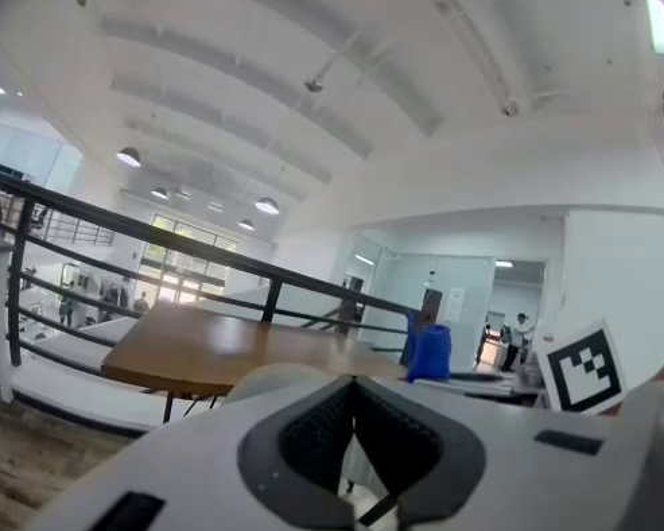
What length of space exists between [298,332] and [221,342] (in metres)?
0.475

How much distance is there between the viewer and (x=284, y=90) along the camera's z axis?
2776 mm

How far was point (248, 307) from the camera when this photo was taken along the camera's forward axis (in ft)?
3.378

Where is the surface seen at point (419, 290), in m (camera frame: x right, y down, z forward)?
(1.948, 0.547, 4.276)

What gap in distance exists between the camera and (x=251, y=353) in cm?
56.9

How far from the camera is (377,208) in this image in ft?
10.191

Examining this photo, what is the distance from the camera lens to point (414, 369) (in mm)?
189

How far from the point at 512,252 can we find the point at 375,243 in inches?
118.77

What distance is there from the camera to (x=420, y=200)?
7.972 ft

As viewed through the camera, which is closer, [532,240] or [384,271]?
[532,240]

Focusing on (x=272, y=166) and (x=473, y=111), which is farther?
(x=272, y=166)

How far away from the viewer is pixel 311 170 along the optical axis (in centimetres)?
467.3

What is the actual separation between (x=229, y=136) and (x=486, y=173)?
4.864m

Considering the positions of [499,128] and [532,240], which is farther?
[532,240]

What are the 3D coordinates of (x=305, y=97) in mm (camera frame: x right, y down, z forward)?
(-485, -2787, 2884)

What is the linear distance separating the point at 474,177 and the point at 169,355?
272.9 centimetres

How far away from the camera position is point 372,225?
3.340 m

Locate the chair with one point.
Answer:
[274,379]
